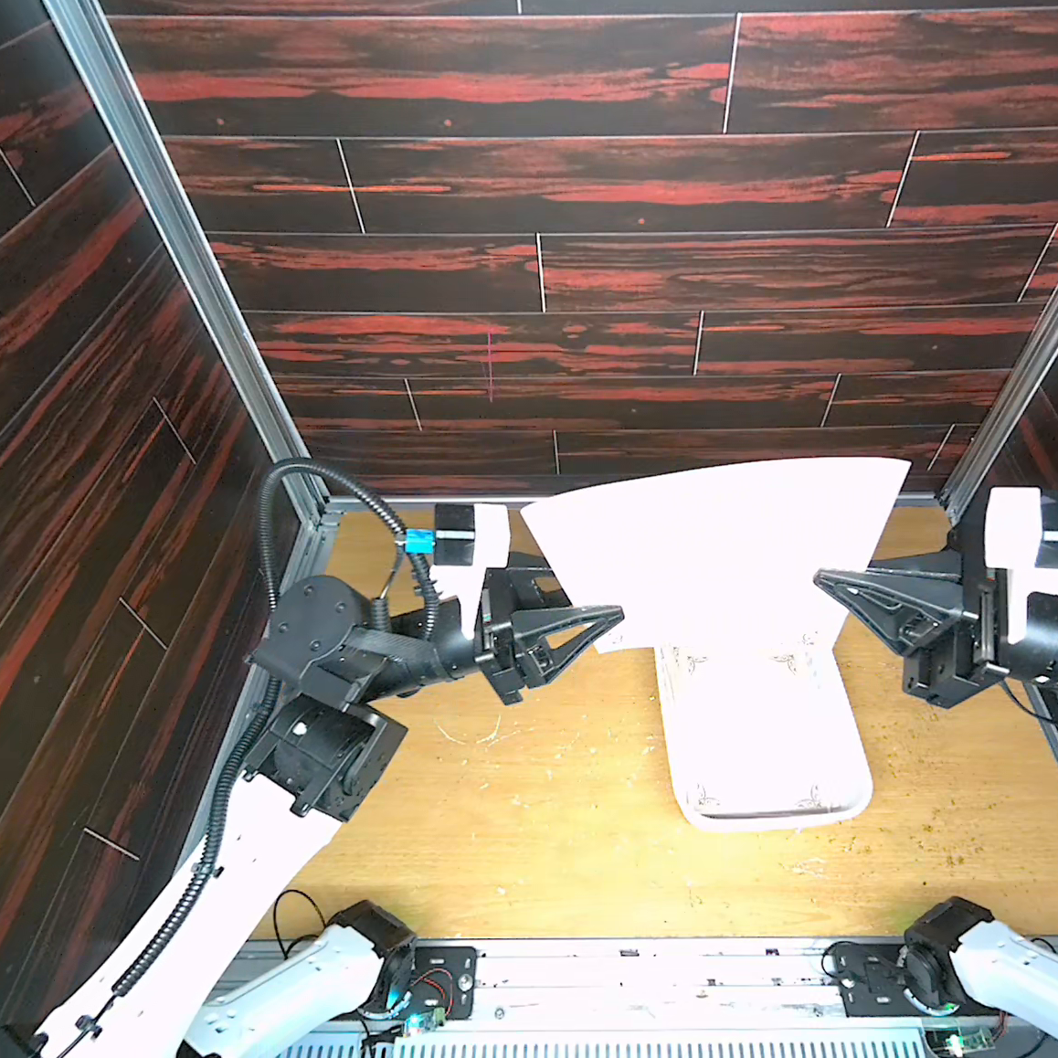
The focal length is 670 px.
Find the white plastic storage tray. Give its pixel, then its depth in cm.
(766, 735), 86.6 cm
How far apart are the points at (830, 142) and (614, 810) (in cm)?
86.1
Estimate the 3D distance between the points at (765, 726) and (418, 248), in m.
0.78
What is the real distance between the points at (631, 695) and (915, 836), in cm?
41.0
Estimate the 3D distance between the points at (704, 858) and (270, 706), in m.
0.57
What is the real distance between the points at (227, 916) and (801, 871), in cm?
65.6
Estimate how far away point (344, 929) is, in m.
0.65
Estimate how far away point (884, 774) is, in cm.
90.7
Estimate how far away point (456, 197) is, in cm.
83.1
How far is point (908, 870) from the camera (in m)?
0.83
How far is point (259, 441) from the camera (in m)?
1.10
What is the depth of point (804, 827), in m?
0.86
